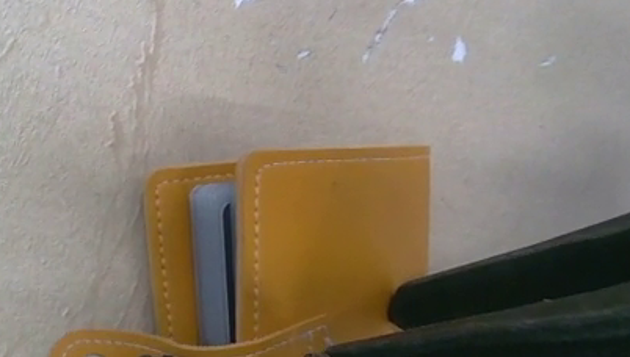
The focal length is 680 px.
[INFO] point <25, 113> distance from lens (cm): 15.5
[INFO] deeper of point <527, 28> and point <373, 313>: point <527, 28>
[INFO] lens-to-point <301, 133> distance (cm): 18.9
[INFO] nearer of point <144, 90> and point <590, 80>: point <144, 90>
